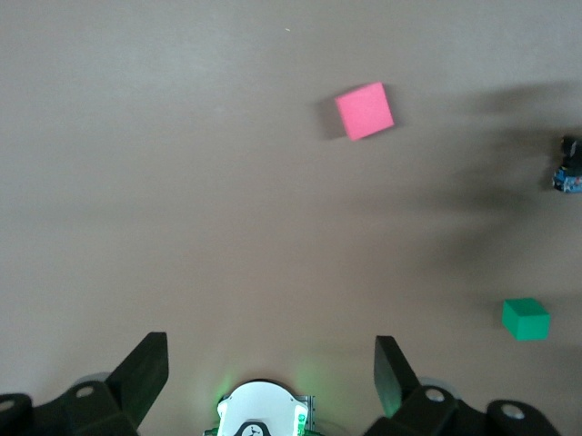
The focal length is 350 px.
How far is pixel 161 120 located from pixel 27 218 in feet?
1.017

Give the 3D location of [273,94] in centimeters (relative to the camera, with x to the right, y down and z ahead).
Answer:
(-3.0, -18.9, 52.0)

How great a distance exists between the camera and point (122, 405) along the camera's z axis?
11.5 cm

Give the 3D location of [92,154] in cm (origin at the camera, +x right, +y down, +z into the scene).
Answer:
(-32.6, -10.9, 56.6)

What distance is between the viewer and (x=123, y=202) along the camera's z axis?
0.592 meters

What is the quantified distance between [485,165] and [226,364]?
59.2 centimetres

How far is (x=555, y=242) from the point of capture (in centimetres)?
58.1

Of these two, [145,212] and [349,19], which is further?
[145,212]

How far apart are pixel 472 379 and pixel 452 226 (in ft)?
1.095

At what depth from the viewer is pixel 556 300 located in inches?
24.33

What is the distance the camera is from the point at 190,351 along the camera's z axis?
0.696 metres

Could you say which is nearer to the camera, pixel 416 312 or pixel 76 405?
pixel 76 405

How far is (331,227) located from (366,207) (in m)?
0.067

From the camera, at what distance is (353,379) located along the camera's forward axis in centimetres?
70.2

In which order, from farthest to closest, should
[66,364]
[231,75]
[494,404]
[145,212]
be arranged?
[66,364], [145,212], [231,75], [494,404]

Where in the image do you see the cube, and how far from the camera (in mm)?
(364, 109), 468 mm

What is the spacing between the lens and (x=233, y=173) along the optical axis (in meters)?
0.565

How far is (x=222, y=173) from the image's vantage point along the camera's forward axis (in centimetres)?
56.6
